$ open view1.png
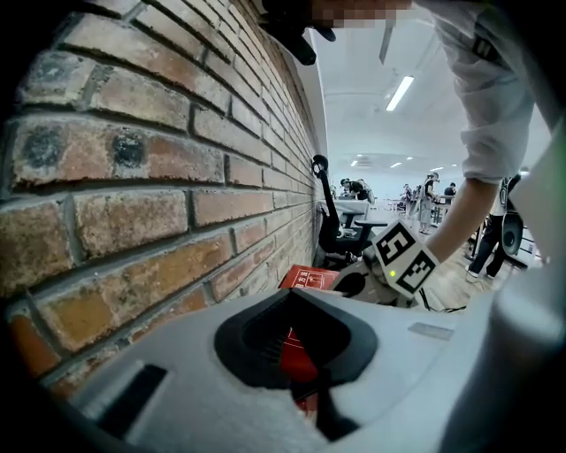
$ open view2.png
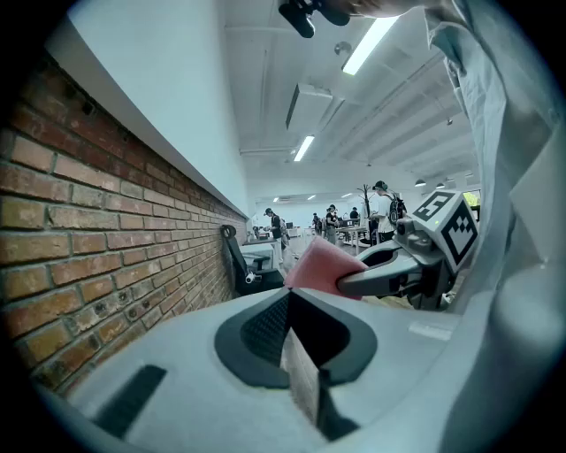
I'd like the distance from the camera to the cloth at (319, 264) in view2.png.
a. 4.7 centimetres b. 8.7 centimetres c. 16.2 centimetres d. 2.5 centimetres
c
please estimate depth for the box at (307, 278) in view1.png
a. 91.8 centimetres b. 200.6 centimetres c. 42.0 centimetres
c
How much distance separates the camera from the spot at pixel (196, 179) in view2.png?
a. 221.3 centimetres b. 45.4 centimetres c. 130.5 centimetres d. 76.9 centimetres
d
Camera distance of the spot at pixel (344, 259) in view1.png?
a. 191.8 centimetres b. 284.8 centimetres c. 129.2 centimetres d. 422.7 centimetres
c
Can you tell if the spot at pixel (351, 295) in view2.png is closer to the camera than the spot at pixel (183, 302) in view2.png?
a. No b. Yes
b
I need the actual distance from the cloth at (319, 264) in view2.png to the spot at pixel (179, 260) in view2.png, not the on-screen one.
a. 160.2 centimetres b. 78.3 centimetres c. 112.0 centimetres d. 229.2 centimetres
b
